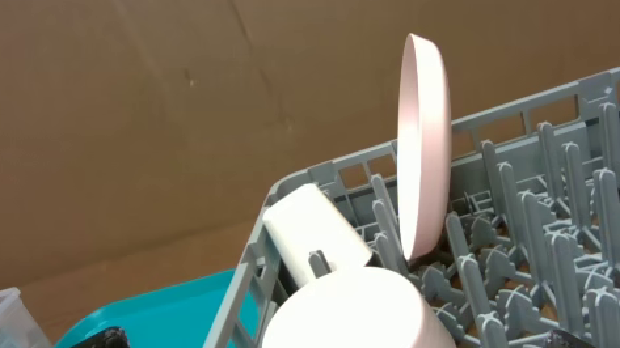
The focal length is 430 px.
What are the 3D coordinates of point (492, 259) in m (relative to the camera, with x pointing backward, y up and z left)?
(-0.333, -0.070, -0.148)

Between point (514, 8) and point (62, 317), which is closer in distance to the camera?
point (514, 8)

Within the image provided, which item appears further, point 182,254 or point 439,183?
point 182,254

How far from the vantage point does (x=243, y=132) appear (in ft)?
2.053

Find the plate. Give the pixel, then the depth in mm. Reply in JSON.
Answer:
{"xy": [422, 147], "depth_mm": 269}

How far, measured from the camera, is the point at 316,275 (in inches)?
13.08

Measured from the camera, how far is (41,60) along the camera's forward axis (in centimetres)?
62.5

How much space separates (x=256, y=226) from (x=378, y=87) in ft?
0.940

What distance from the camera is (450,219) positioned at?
301 millimetres

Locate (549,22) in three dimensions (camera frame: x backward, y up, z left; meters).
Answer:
(-0.509, 0.184, -0.293)

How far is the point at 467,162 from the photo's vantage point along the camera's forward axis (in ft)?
1.380

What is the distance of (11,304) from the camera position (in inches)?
18.59

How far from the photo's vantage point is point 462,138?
18.34 inches

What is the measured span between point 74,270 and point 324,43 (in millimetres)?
617

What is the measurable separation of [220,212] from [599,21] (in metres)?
0.581

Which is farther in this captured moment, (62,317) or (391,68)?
(62,317)

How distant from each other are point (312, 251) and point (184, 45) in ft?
1.232

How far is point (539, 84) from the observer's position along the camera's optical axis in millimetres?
540
